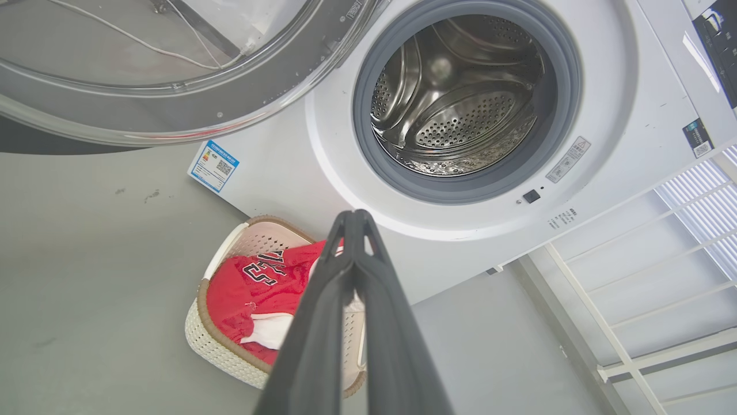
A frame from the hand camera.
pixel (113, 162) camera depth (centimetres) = 54
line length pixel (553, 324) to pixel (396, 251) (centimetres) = 149
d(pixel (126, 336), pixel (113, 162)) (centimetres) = 34
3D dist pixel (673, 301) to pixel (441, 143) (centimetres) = 154
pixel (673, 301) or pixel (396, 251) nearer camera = pixel (396, 251)
